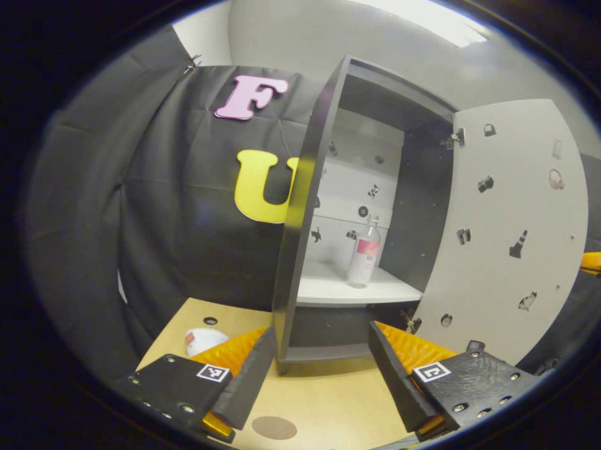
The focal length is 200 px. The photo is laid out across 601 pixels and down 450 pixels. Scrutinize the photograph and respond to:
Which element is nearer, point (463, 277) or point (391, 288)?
point (463, 277)

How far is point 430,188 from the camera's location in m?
0.506

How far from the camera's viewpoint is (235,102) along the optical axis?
2.405 feet

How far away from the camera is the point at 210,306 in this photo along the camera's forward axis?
0.767 metres

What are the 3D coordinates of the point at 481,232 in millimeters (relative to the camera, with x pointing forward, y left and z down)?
(301, -388, 16)

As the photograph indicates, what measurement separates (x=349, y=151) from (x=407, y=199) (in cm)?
28.2

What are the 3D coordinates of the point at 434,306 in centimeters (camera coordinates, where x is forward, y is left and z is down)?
(38.5, -33.4, 23.8)

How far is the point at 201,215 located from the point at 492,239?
926 millimetres

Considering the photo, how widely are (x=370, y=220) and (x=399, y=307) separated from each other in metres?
0.337

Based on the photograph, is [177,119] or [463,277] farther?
[177,119]

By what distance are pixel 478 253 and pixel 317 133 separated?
46.3cm

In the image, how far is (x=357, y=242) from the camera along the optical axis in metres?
0.483

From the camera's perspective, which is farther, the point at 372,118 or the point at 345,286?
the point at 372,118

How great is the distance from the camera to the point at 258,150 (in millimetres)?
778

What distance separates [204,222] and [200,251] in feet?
0.445

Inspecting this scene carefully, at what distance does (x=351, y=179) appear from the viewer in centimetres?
66.8

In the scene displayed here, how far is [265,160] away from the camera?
775 mm

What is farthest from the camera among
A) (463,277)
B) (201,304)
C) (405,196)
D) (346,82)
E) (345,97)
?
(201,304)

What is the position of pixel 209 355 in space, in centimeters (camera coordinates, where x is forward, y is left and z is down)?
(8.8, 5.9, 8.9)

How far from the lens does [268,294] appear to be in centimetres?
84.0

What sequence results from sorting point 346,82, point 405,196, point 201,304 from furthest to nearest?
point 201,304 → point 405,196 → point 346,82

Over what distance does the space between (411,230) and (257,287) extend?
26.28 inches

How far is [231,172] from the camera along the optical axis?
757 mm
